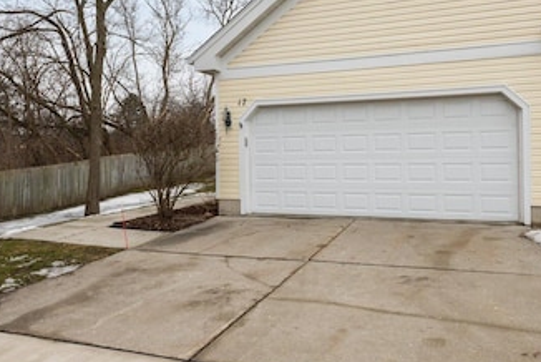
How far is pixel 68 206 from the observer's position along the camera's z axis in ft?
45.3

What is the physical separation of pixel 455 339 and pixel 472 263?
213 centimetres

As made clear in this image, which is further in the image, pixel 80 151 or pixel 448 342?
pixel 80 151

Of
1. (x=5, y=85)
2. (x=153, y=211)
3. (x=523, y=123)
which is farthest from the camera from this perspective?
(x=5, y=85)

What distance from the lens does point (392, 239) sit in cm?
653

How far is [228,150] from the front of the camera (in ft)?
29.8

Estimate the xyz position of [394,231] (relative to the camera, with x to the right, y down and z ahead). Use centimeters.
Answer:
(193, 76, 707)

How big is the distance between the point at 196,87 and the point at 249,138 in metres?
16.0

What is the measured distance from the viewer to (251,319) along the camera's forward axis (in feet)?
12.6

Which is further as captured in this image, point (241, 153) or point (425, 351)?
point (241, 153)

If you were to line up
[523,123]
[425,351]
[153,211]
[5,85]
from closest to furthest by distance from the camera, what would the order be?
1. [425,351]
2. [523,123]
3. [153,211]
4. [5,85]

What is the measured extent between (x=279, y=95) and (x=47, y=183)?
26.8 feet

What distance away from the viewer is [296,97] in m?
8.49

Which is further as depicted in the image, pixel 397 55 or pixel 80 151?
pixel 80 151

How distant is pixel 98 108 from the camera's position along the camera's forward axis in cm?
1141

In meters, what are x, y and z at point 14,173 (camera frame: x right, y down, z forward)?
(-6.85, -0.24, 11.92)

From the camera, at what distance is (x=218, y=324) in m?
3.77

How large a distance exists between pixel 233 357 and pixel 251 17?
22.6ft

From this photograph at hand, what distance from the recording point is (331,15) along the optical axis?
8.20 metres

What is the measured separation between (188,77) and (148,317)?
2129cm

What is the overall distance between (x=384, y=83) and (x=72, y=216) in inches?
328

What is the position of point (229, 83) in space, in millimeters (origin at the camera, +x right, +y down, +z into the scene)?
(-832, -2002, 8982)

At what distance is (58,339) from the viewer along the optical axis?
143 inches
